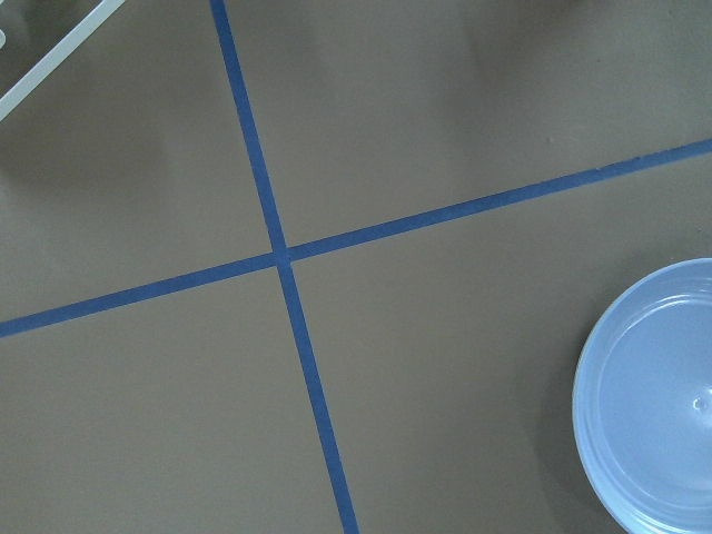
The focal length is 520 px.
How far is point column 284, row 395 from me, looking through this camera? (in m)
0.356
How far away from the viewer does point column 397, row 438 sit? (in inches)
14.0
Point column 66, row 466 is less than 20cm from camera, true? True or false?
false
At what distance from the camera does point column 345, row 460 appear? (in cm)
35.4
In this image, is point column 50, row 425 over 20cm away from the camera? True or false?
true
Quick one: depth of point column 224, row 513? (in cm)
34.9
